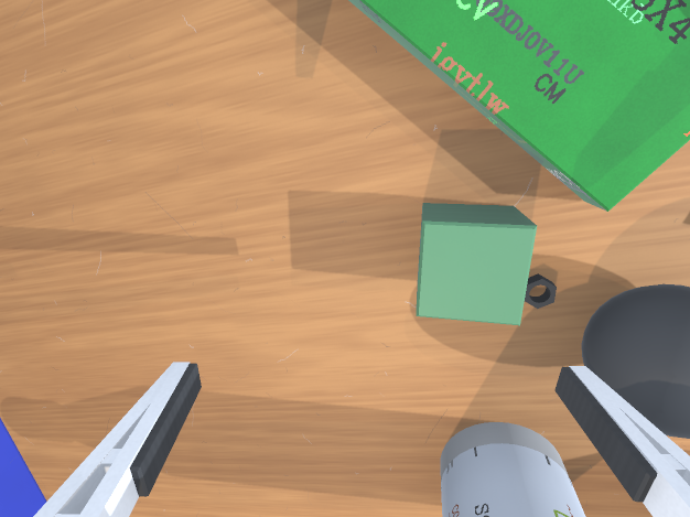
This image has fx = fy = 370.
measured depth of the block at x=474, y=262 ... 5.4 inches
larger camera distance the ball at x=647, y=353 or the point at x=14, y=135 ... the point at x=14, y=135
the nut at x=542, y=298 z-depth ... 6.8 inches
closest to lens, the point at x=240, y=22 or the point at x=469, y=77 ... the point at x=469, y=77
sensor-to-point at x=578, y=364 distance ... 7.2 inches
